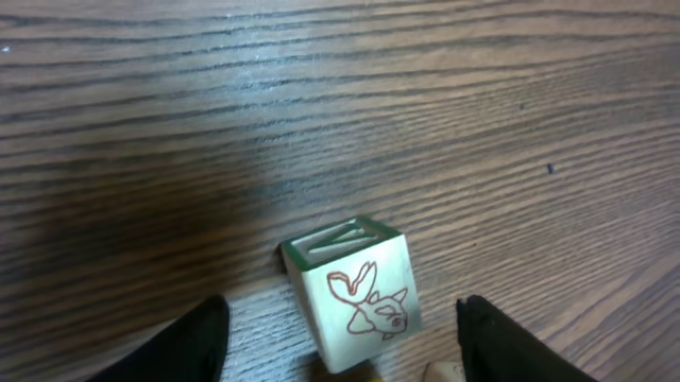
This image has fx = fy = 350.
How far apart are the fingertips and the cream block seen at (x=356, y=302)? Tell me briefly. Straight-line range from the fingertips to the cream block seen at (x=356, y=302): 0.9 cm.
